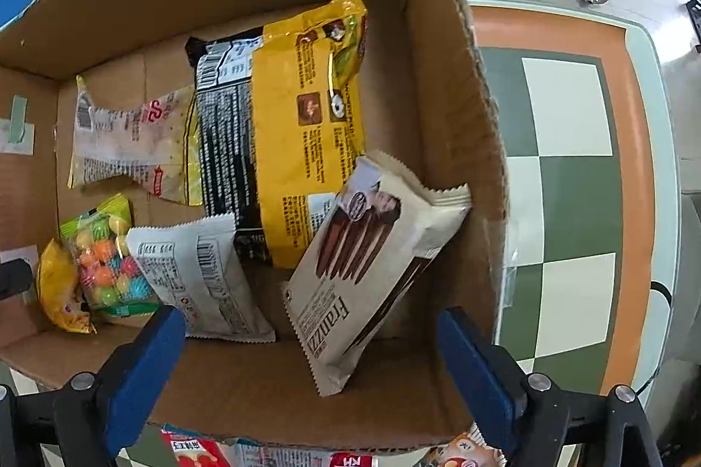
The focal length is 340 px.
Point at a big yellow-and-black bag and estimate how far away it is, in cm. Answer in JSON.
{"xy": [301, 127], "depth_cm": 17.0}
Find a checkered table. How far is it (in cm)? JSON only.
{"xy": [568, 193], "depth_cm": 18.5}
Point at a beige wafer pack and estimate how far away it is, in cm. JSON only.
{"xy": [368, 260], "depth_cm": 14.2}
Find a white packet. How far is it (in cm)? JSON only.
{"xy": [201, 277], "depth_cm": 18.2}
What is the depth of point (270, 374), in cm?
17.2
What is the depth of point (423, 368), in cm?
16.0
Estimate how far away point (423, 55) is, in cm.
15.6
